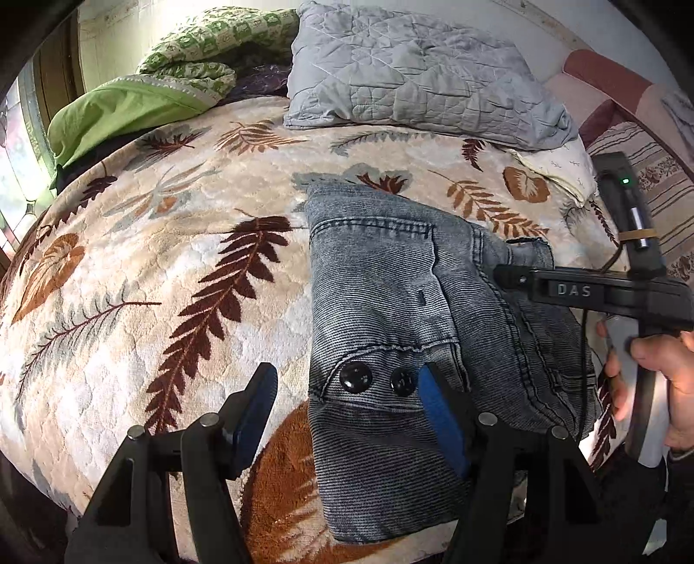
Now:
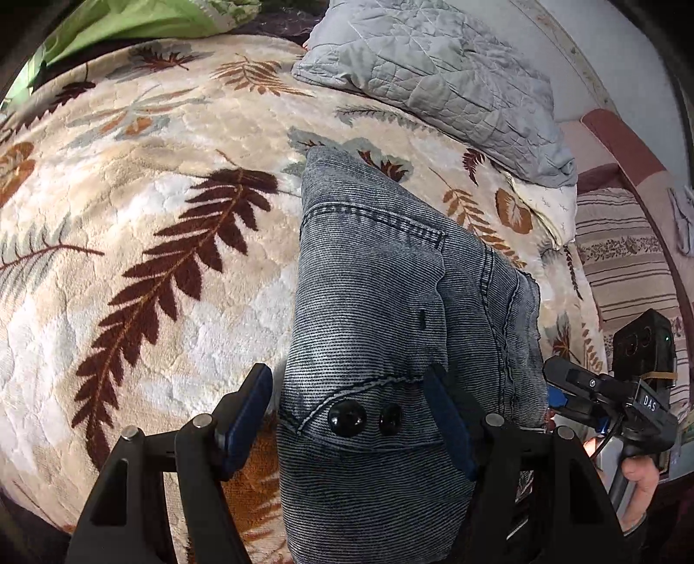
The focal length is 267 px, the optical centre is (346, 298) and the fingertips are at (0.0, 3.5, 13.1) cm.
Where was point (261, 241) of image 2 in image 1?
[284, 269]
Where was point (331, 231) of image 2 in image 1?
[328, 241]
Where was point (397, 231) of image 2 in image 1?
[386, 230]
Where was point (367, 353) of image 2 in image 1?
[368, 324]
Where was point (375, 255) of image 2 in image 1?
[366, 252]
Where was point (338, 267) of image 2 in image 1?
[337, 265]
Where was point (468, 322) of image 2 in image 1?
[467, 289]
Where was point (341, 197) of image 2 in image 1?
[334, 215]
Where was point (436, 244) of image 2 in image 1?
[425, 234]
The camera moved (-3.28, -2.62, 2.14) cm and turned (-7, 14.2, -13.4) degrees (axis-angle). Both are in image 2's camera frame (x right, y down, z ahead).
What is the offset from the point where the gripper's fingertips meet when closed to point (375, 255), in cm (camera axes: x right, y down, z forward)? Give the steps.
In image 1: (366, 252)
Lens distortion: small
Without the rotation = (366, 252) rotated by (7, -14.2, 13.4) degrees = (314, 215)
Shift in x = 314 − 375 = -61 px
Pixels from centre = 314 − 346 = -32 px
Depth = (focal length × move right − pixels from centre × move ahead) / shift = (267 × (-3.28) − (-32) × 2.14) / (-61) = (-875.76 − (-68.48)) / (-61) = -807.28 / (-61) = 13.2 cm
Right of the camera = (x − centre x) × depth / focal length = (375 − 346) × 13.2 / 267 = 1.4 cm
Down from the camera = (y − centre y) × depth / focal length = (255 − 298) × 13.2 / 267 = -2.1 cm
From the fingertips = (right, down, depth) − fingertips = (1.4, -2.1, 13.2) − (0.0, 3.5, 13.1) = (1.4, -5.6, 0.1) cm
Would the fingertips close on that exact spot? no
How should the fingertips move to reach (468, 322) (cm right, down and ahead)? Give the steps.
In image 1: (467, 289)
Lens distortion: small
Without the rotation = (467, 289) rotated by (7, -14.2, 13.4) degrees = (397, 277)
Shift in x = 397 − 468 = -71 px
Pixels from centre = 397 − 346 = 51 px
Depth = (focal length × move right − pixels from centre × move ahead) / shift = (267 × (-3.28) − 51 × 2.14) / (-71) = (-875.76 − 109.14) / (-71) = -984.9 / (-71) = 13.9 cm
Right of the camera ≈ 6.9 cm
Down from the camera ≈ 1.3 cm
From the fingertips = (right, down, depth) − fingertips = (6.9, 1.3, 13.9) − (0.0, 3.5, 13.1) = (6.9, -2.2, 0.8) cm
Would the fingertips close on that exact spot? no
